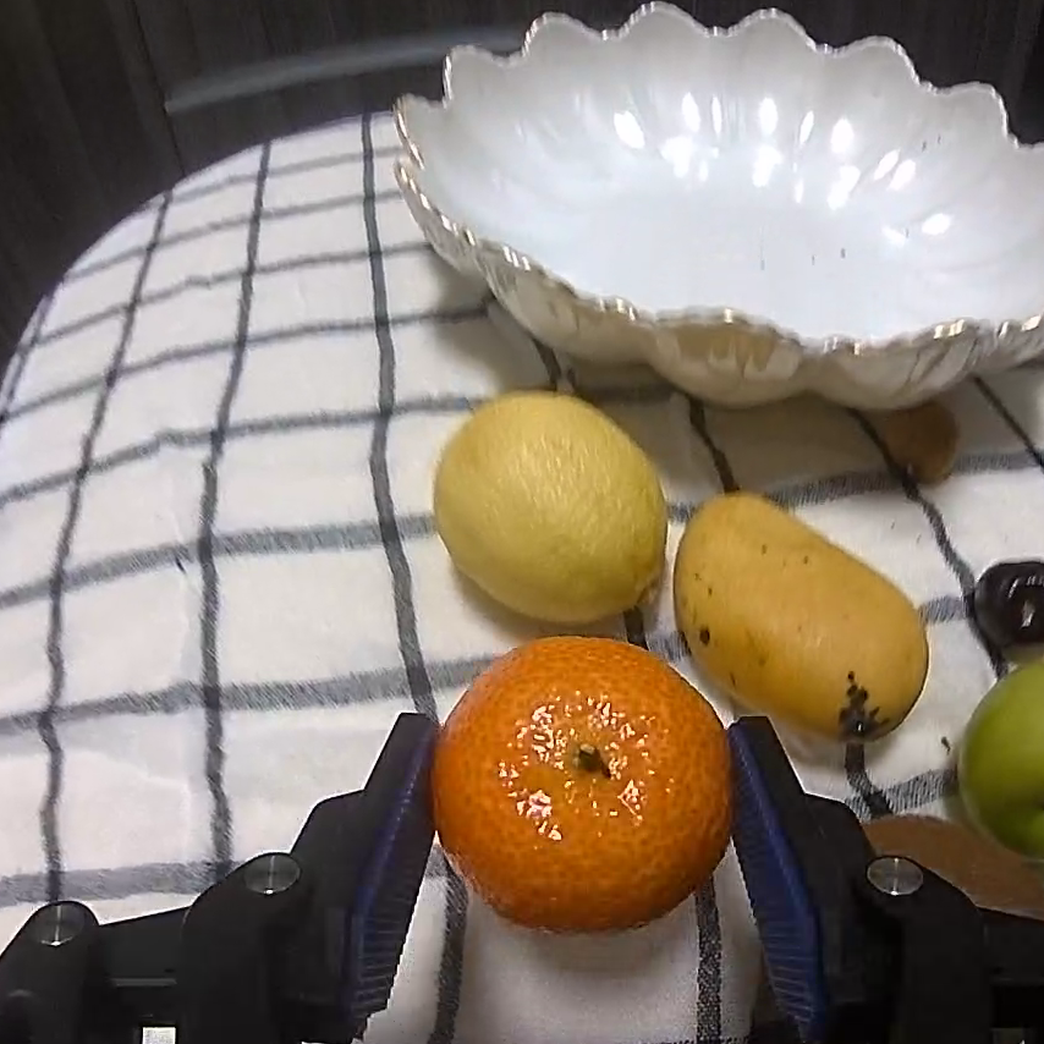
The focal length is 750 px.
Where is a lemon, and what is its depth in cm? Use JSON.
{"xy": [549, 509], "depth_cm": 17.2}
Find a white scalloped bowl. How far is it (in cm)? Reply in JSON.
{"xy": [714, 350], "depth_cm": 18.7}
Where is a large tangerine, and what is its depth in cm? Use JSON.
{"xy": [582, 790], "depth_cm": 9.6}
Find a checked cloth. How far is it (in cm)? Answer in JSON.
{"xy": [164, 570], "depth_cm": 21.3}
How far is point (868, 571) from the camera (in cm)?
17.6
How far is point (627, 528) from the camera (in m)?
0.177
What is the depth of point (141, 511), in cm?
22.7
